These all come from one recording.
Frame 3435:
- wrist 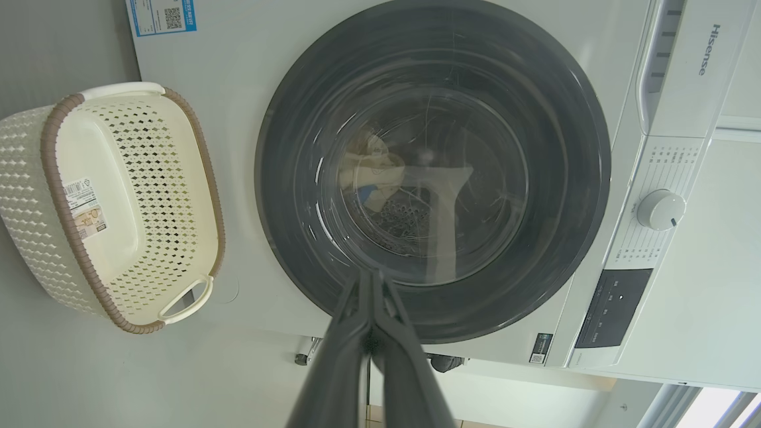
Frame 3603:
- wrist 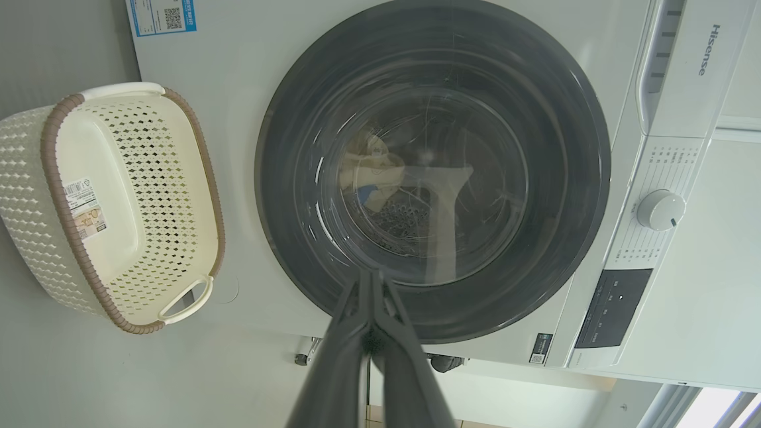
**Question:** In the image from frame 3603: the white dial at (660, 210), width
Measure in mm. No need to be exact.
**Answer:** 55

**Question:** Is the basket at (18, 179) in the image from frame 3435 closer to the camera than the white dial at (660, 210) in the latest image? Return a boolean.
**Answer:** True

